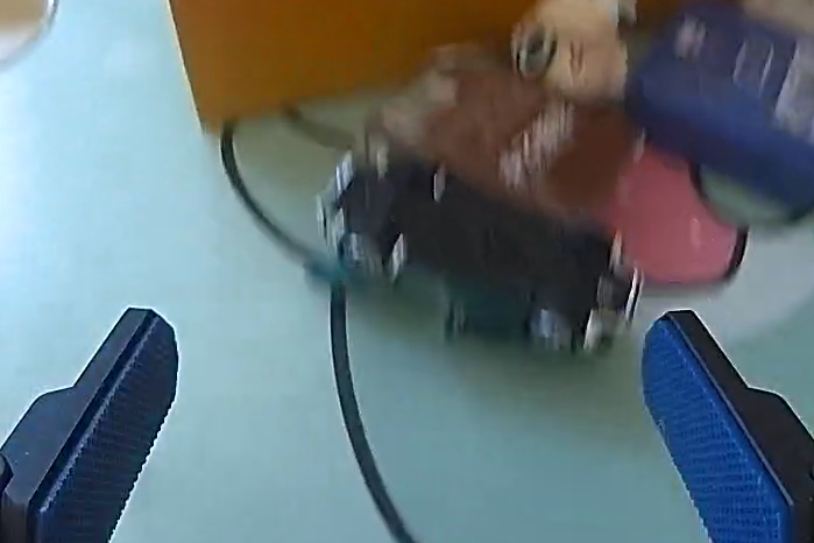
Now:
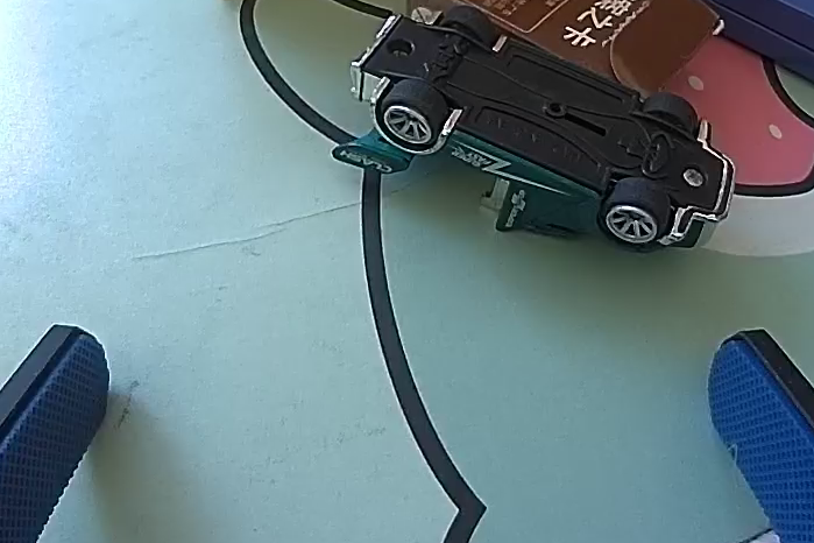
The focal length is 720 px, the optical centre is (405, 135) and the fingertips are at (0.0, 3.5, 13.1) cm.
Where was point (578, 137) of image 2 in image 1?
[507, 258]
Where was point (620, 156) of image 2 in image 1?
[543, 271]
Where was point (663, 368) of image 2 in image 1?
[584, 444]
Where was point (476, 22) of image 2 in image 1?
[421, 163]
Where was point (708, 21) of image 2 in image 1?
[633, 138]
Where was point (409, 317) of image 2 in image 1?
[371, 411]
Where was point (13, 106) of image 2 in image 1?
[25, 229]
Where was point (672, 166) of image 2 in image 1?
[588, 278]
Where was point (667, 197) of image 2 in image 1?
[584, 304]
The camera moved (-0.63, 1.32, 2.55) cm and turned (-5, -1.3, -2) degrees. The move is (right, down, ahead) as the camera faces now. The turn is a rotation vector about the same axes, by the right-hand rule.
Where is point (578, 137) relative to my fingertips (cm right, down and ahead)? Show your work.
Same point in image 1: (507, 258)
Lens distortion: small
Without the rotation = (507, 258) rotated by (5, 1.3, 2) degrees = (519, 198)
Shift in y = 198 - 137 = 61 px
Pixels from centre = 198 - 135 = 63 px
Depth = (focal length · move down - pixels from centre · move ahead) / shift = (720 · 1.32 - 63 · 2.55) / 61 = (950.4 - 160.65) / 61 = 789.75 / 61 = 12.9 cm
Right of the camera = (x - centre x) · depth / focal length = (578 - 405) · 12.9 / 720 = 3.1 cm
Down from the camera = (y - centre y) · depth / focal length = (137 - 135) · 12.9 / 720 = 0.0 cm
Offset = (right, down, depth) - fingertips = (3.1, 0.0, 12.9) - (0.0, 3.5, 13.1) = (3.1, -3.5, -0.2) cm
Would closing now pinch that exact spot? no
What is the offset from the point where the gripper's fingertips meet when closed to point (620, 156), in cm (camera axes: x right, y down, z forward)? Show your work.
Same point in image 1: (543, 271)
Lens distortion: small
Without the rotation = (543, 271) rotated by (5, 1.3, 2) degrees = (554, 212)
Shift in x = 554 - 620 = -66 px
Pixels from centre = 554 - 405 = 149 px
Depth = (focal length · move right - pixels from centre · move ahead) / shift = (720 · (-0.63) - 149 · 2.55) / (-66) = (-453.6 - 379.95) / (-66) = -833.55 / (-66) = 12.6 cm
Right of the camera = (x - centre x) · depth / focal length = (620 - 405) · 12.6 / 720 = 3.8 cm
Down from the camera = (y - centre y) · depth / focal length = (156 - 135) · 12.6 / 720 = 0.4 cm
Offset = (right, down, depth) - fingertips = (3.8, 0.4, 12.6) - (0.0, 3.5, 13.1) = (3.8, -3.1, -0.5) cm
Would closing now pinch that exact spot? no
